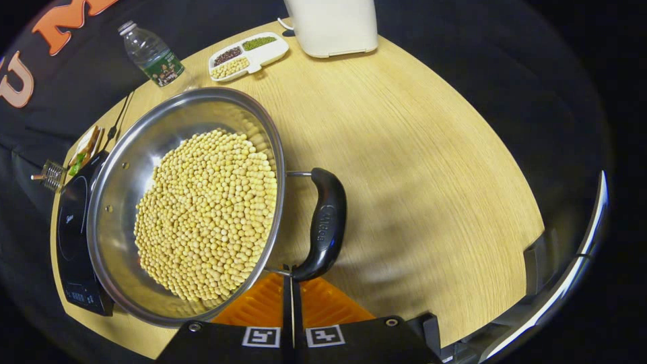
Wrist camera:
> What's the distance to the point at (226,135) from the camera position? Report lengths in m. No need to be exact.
roughly 0.22 m
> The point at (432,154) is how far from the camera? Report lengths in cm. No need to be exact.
roughly 20 cm
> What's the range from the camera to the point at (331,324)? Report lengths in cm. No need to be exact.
roughly 8 cm
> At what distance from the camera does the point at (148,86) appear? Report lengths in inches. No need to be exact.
roughly 15 in
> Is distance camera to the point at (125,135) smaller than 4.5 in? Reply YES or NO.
NO
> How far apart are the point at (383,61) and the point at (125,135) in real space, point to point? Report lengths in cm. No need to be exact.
roughly 39 cm
